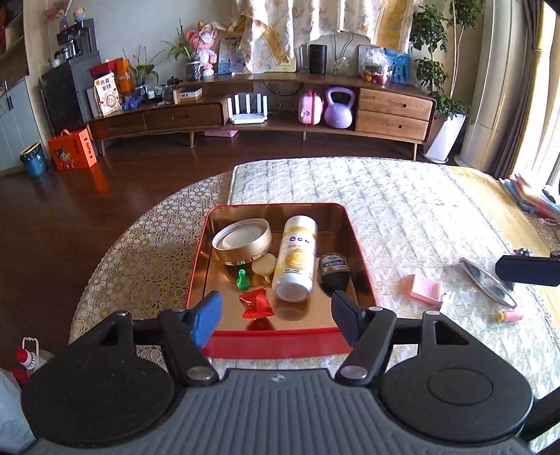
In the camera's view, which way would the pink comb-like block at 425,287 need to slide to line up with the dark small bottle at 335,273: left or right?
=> left
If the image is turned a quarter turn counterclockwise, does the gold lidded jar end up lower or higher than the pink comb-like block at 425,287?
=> lower
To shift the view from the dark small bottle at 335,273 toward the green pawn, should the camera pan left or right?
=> left
